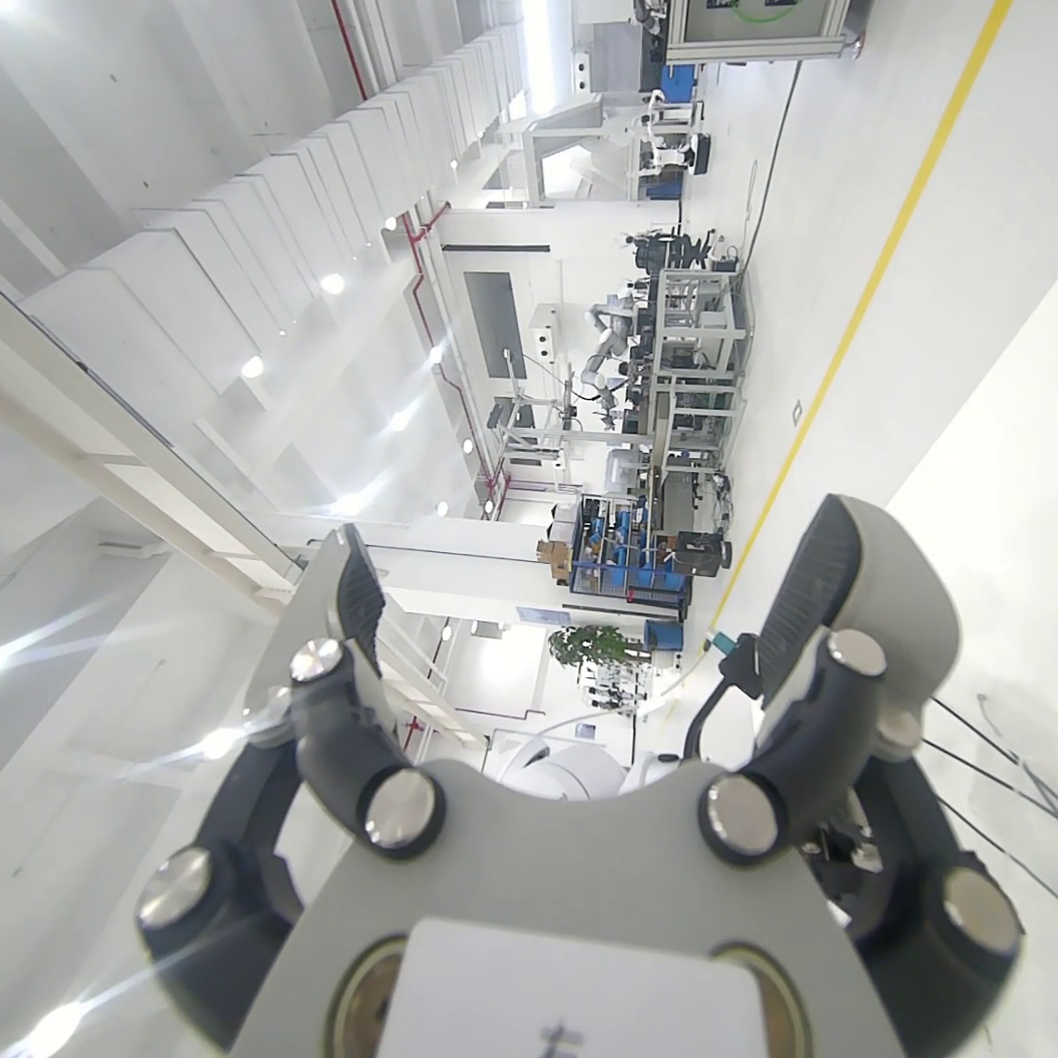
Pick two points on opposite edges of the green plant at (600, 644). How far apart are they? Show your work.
Physical size ≈ 123.1 cm
Edge pixels: (549, 647), (638, 642)
Size in pixels = √((638 − 549)² + (647 − 642)²) = 89 px
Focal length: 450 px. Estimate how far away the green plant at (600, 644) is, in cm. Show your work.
Distance from the camera = focal length × physical size ÷ size in pixels = 450 × 123.1 ÷ 89 = 622.4 cm
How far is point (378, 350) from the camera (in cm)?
653.3
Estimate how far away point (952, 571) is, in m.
0.364
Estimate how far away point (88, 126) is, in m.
3.575
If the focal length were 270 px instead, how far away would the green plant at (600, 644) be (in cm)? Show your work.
Distance from the camera = focal length × physical size ÷ size in pixels = 270 × 123.1 ÷ 89 = 373.4 cm
